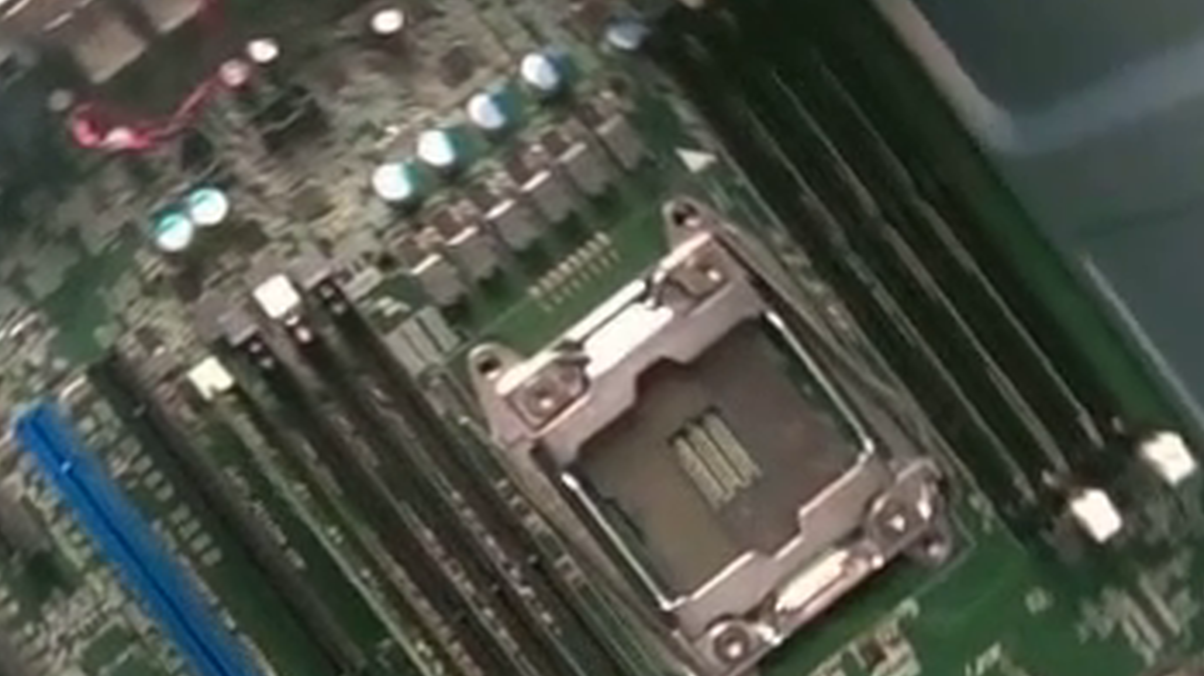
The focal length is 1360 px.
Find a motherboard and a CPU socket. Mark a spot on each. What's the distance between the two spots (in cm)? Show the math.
Motherboard: pixel (508, 394), depth ≈ 30.6 cm
CPU socket: pixel (729, 456), depth ≈ 31.0 cm
Gap across the image ≈ 5.3 cm
Depth gap = 31.0 − 30.6 = 0.4 cm
Total distance = √(gap across the image² + depth gap²) = √(5.3² + 0.4²) = 5.3 cm
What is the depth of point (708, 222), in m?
0.310
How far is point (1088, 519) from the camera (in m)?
0.295
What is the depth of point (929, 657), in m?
0.312
